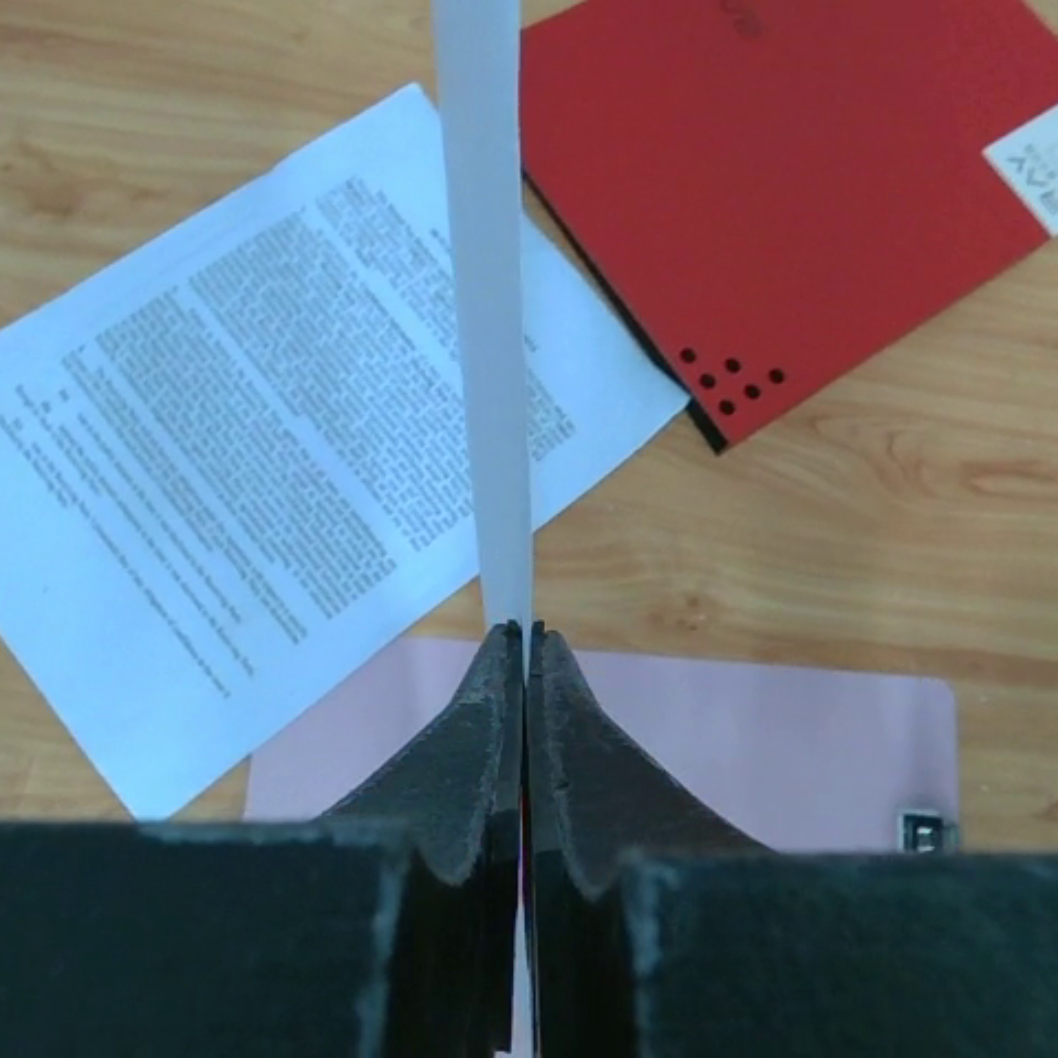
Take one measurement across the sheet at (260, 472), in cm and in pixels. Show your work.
Actual size ≈ 20.9 cm
Endpoints: (130, 253), (369, 654)
Size in pixels = √((369 - 130)² + (654 - 253)²) = 467 px
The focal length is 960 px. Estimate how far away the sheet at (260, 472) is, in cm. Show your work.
Depth = focal length × actual size / size in pixels = 960 × 20.9 / 467 = 43.0 cm
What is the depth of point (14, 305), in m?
0.41
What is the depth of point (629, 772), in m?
0.09
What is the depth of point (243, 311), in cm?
42.6
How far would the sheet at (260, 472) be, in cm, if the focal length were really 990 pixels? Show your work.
Depth = focal length × actual size / size in pixels = 990 × 20.9 / 467 = 44.3 cm
